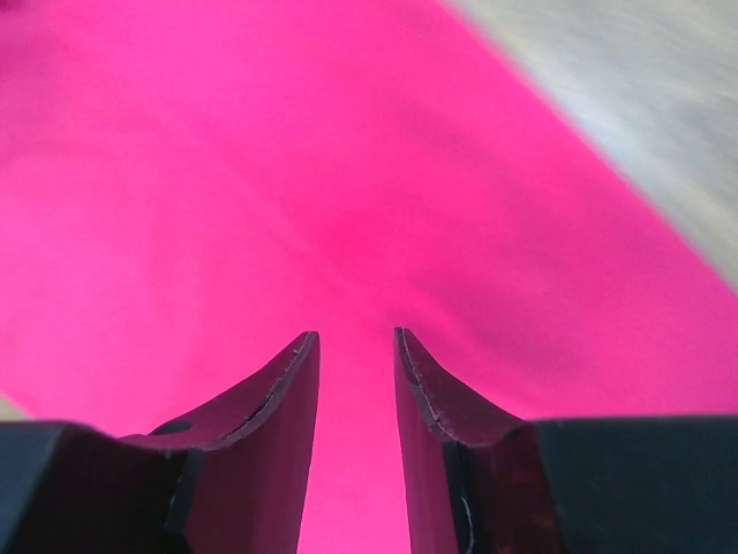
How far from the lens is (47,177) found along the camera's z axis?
8.83 inches

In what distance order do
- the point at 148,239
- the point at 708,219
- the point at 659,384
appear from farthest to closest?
the point at 148,239, the point at 659,384, the point at 708,219

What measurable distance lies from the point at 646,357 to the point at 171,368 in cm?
23.5

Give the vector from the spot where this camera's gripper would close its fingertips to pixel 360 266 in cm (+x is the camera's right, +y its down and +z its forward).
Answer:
(0.0, -2.6, 5.7)

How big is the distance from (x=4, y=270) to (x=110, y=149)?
0.106 meters

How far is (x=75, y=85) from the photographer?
0.205 meters

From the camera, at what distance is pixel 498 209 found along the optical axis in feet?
0.609

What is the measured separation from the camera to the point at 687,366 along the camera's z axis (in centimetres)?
19.2

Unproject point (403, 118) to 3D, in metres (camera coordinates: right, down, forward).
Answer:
(0.013, -0.064, 0.181)

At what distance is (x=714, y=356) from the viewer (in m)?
0.188

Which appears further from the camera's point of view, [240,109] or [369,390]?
[369,390]

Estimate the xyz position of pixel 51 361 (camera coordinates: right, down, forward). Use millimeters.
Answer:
(-189, 48, 266)

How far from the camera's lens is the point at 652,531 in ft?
0.095

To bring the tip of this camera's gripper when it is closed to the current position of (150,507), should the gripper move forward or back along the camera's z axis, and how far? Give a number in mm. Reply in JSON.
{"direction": "back", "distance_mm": 104}

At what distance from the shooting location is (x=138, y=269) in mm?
232

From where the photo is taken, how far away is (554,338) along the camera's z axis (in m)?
0.199

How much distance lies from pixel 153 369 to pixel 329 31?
0.196 metres

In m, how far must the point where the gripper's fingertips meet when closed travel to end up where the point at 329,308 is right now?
0.069

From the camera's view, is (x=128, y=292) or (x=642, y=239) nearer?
(x=642, y=239)

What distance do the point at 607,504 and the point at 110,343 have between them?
275 millimetres

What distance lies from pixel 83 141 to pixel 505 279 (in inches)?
8.09

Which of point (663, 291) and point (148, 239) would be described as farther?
point (148, 239)

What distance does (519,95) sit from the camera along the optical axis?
6.70 inches

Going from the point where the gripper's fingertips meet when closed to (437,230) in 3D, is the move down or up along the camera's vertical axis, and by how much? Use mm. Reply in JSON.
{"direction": "up", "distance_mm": 40}

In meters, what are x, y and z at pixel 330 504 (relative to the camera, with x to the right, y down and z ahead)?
(-0.023, 0.128, 0.259)

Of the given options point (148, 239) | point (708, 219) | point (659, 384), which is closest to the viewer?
point (708, 219)

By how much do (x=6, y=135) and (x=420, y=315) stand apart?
0.720 feet
